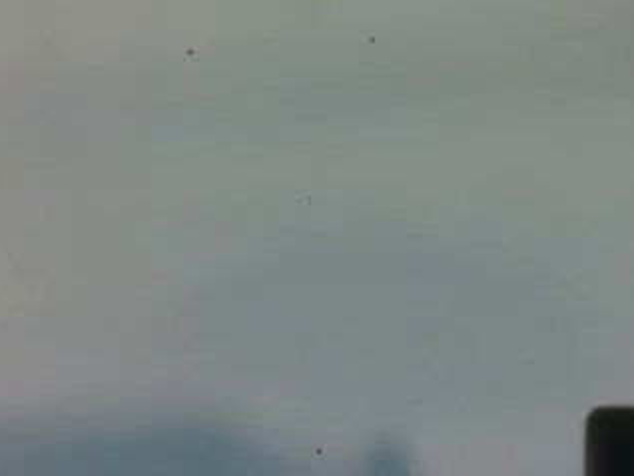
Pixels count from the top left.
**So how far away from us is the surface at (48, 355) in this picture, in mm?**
About 301 mm from the camera.

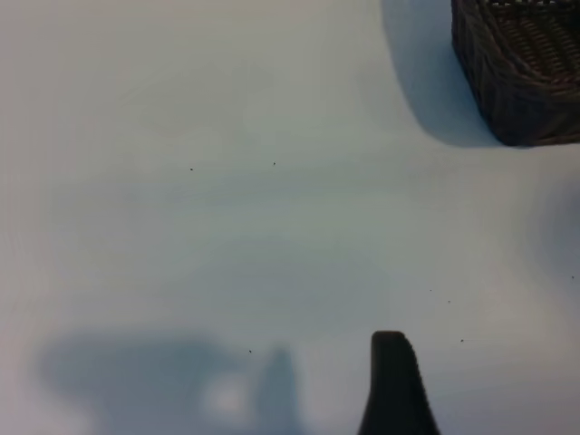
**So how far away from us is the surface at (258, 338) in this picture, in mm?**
About 278 mm from the camera.

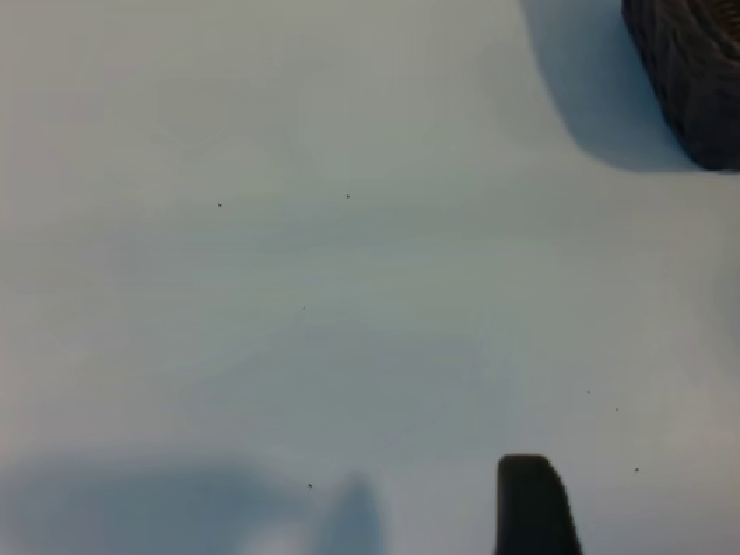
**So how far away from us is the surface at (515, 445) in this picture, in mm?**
About 284 mm from the camera.

